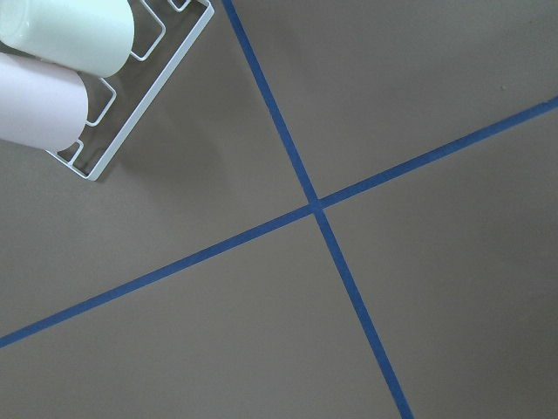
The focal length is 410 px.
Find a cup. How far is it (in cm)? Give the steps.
Location: (44, 96)
Endpoints: (32, 146), (47, 63)
Apparent size = sqrt((47 - 32)^2 + (146 - 63)^2) = 84 px
Real size: about 6.8 cm
Depth = focal length * real size / apparent size = 410 * 6.8 / 84 = 33.2 cm
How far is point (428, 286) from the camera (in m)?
0.374
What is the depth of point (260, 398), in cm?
38.4
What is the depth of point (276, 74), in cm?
41.6
